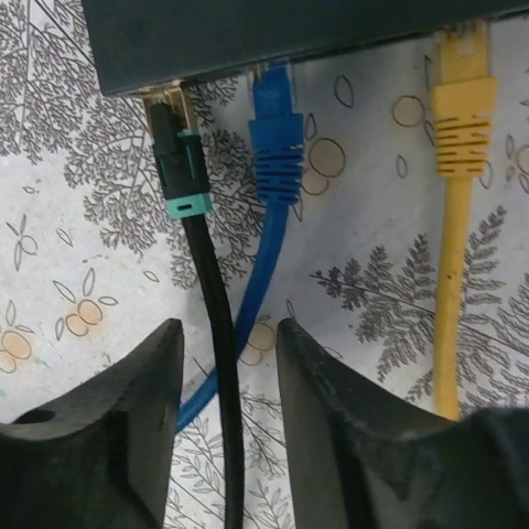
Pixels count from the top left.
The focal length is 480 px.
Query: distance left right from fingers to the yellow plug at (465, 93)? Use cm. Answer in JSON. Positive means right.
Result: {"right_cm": 5.4}
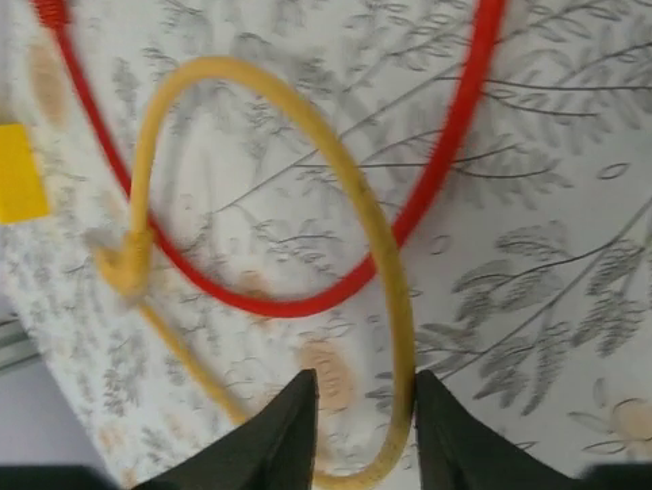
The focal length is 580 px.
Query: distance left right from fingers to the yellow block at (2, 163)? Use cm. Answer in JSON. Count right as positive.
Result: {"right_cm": -19.6}
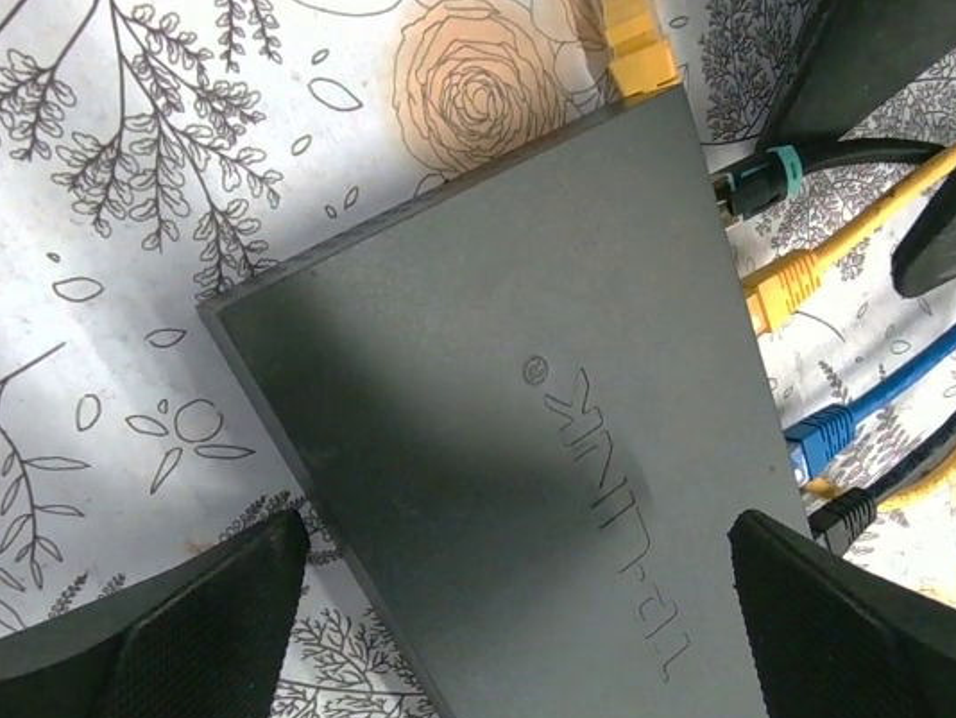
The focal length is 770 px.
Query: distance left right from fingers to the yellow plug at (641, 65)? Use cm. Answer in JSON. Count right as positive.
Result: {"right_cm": 2.5}
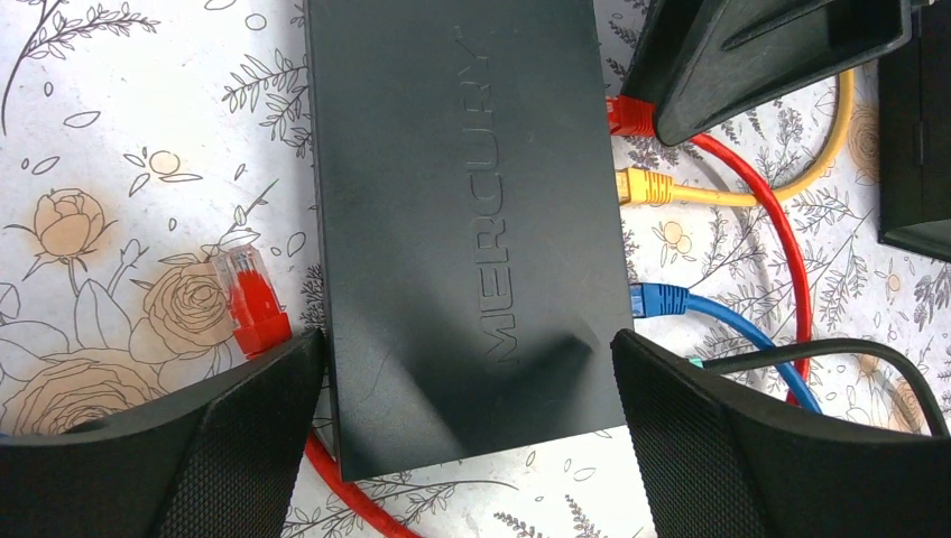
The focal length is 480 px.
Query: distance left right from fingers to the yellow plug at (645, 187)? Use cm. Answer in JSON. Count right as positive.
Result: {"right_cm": 6.6}
